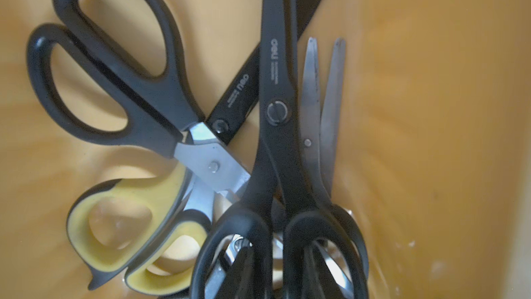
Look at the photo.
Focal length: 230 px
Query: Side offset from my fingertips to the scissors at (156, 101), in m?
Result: Left: 0.054 metres
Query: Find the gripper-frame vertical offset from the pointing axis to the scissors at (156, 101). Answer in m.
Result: Up: 0.052 metres
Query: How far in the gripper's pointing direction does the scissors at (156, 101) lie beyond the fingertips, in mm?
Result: 30 millimetres
